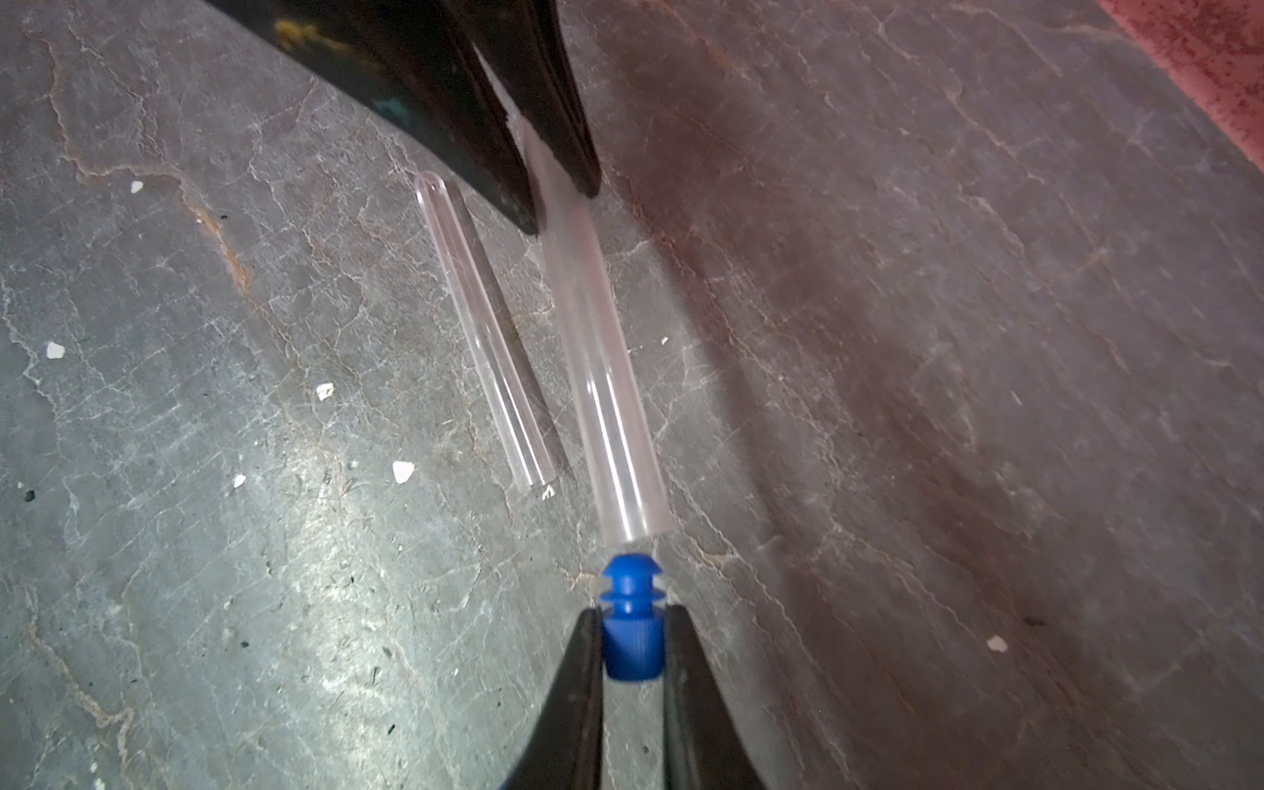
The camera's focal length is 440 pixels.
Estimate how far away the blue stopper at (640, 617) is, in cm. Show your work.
Physical size ≈ 1.2 cm
Edges: (603, 617), (662, 617)
Size in pixels = 662 − 603 = 59 px
Distance = focal length × physical size ÷ size in pixels = 440 × 1.2 ÷ 59 = 8.9 cm
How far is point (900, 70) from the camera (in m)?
0.256
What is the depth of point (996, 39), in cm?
26.7
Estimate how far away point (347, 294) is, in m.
0.202
